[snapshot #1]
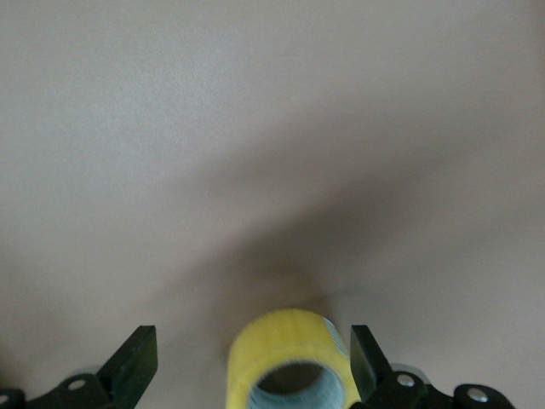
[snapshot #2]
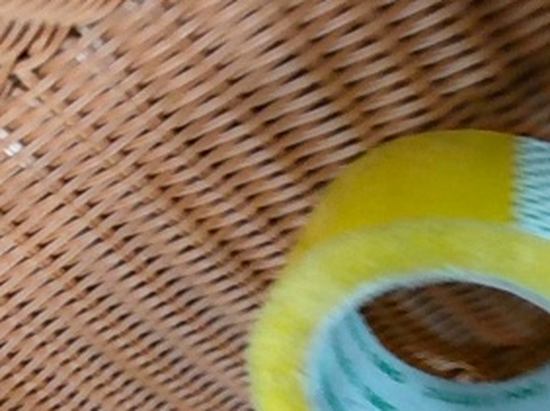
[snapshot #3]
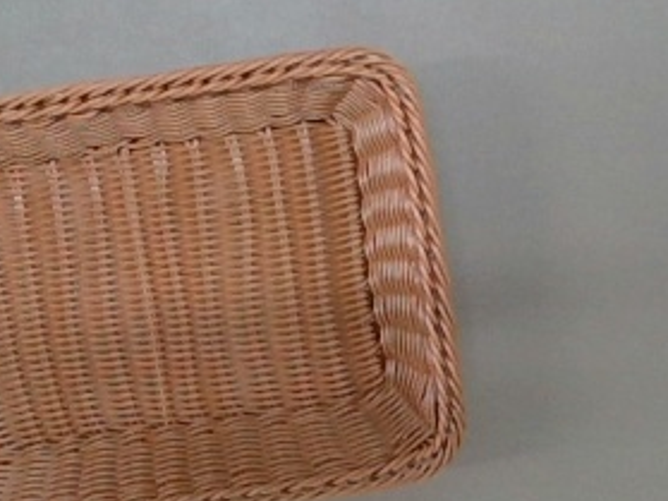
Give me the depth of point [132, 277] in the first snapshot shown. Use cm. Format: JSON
{"answer_cm": 26.7}
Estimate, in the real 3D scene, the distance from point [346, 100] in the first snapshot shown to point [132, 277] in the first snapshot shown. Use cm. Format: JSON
{"answer_cm": 22.1}
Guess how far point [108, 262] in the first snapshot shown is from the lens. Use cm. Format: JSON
{"answer_cm": 26.2}
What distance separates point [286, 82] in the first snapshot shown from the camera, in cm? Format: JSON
{"answer_cm": 24.6}
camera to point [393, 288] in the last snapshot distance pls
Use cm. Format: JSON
{"answer_cm": 54.3}
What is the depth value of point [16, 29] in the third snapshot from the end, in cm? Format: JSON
{"answer_cm": 21.7}
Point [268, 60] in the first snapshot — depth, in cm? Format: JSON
{"answer_cm": 24.1}
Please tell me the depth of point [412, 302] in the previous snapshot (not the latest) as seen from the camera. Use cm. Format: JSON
{"answer_cm": 25.3}
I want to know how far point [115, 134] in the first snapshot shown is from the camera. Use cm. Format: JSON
{"answer_cm": 24.0}
